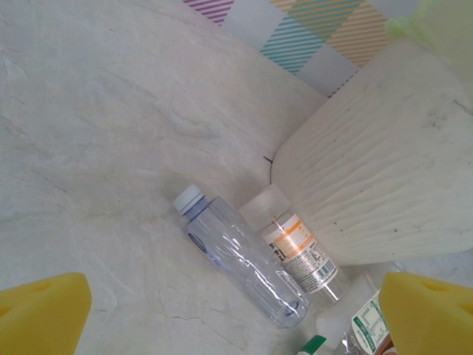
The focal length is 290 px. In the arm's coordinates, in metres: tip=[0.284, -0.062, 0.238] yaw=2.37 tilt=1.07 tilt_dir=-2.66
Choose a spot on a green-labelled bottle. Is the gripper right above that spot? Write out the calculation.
Green-labelled bottle: pixel (366, 328)
Going straight down, the gripper lands at: (111, 326)
Error right in the image ≈ 0.252 m
Error up in the image ≈ 0.001 m
Image right, in the arm's axes = (cos(yaw), sin(yaw)) = (cos(2.37), sin(2.37)) = (-0.717, 0.697)
Image up, in the arm's axes = (-sin(yaw), cos(yaw)) = (-0.697, -0.717)
Move = error right * image right + error up * image up = 0.252 * (-0.717, 0.697) + 0.001 * (-0.697, -0.717) = (-0.181, 0.175) m
New position = tip + move = (0.284, -0.062) + (-0.181, 0.175) = (0.103, 0.113) m
Distance to move = sqrt((-0.181)^2 + 0.175^2) = 0.252 m
Lined up (within 0.02 m)? 0.252 >= 0.02, so no
